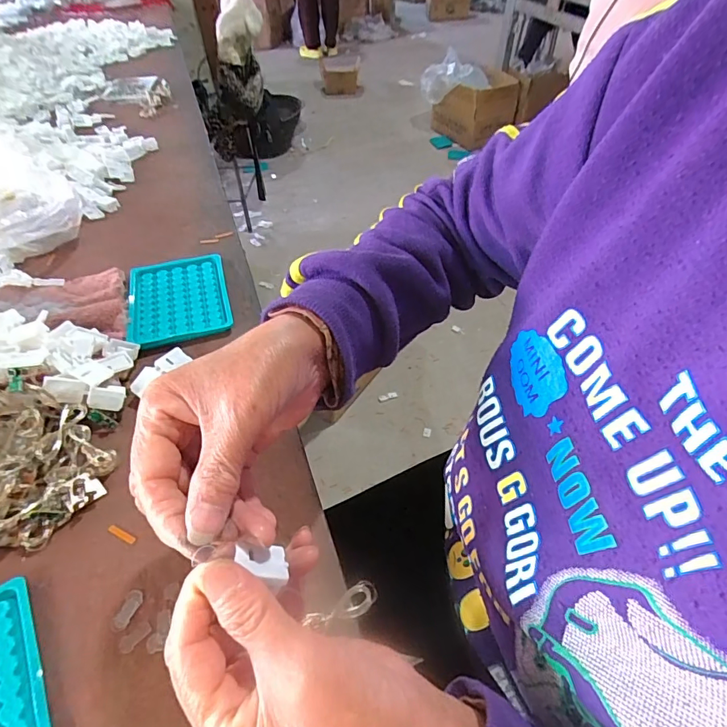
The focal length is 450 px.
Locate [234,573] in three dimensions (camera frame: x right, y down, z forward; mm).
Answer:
(-51, 84, 179)

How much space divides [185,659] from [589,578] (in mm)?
164

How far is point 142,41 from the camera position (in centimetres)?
119.6

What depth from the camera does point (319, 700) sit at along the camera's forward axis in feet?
0.526

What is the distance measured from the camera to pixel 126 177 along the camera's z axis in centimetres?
66.8

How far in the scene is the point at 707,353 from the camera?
170 mm

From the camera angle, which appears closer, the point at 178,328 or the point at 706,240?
the point at 706,240

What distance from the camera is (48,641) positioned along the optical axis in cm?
25.7

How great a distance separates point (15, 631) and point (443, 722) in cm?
24.6

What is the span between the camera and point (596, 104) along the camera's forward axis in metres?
0.219

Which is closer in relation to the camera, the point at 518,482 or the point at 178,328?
the point at 518,482

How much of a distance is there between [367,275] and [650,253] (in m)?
0.142

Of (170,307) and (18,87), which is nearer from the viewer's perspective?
(170,307)

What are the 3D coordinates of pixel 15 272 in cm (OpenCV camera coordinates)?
(-38.0, -9.9, 49.0)

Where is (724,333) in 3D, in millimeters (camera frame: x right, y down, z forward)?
(133, -11, 166)

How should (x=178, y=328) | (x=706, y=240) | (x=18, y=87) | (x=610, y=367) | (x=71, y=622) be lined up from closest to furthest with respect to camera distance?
(x=706, y=240) < (x=610, y=367) < (x=71, y=622) < (x=178, y=328) < (x=18, y=87)

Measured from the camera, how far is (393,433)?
1.185 meters

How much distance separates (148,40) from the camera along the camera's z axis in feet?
3.965

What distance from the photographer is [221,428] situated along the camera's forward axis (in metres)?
0.197

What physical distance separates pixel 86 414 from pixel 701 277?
390 mm

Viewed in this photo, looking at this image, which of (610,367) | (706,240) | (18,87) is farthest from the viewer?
(18,87)

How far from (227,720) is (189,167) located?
0.724 metres

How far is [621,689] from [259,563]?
5.97 inches
